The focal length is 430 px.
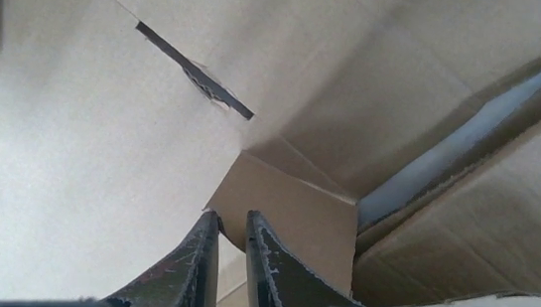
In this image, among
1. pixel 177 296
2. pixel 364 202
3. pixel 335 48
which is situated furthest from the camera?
pixel 364 202

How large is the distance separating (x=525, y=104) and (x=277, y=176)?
0.10 meters

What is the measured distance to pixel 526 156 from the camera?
0.482 feet

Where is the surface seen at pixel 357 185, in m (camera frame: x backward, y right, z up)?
(-0.190, 0.038, -0.014)

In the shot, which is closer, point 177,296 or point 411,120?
point 177,296

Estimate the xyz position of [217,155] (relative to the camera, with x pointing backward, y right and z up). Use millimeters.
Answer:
(-202, -25, -1)

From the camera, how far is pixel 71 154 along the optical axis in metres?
0.23

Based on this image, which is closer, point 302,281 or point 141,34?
point 302,281

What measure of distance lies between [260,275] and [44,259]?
9.47 inches

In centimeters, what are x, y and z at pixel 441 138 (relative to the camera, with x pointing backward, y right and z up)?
(-17.1, 6.6, 0.6)

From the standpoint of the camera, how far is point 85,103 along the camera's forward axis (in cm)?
20.9

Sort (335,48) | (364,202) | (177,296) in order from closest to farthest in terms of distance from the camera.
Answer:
(177,296) < (335,48) < (364,202)

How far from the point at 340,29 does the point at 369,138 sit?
46 millimetres

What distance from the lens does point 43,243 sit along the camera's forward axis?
269 mm

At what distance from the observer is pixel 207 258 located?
0.339 feet

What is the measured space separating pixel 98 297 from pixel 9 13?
182mm

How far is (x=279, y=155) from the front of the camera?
193 millimetres

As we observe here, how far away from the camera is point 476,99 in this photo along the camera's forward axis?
0.530 ft

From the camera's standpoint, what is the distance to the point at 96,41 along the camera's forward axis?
0.19m

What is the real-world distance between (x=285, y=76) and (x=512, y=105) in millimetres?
84

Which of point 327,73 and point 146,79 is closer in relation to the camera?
point 327,73

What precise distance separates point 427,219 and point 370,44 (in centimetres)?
7.1

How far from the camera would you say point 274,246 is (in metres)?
0.11
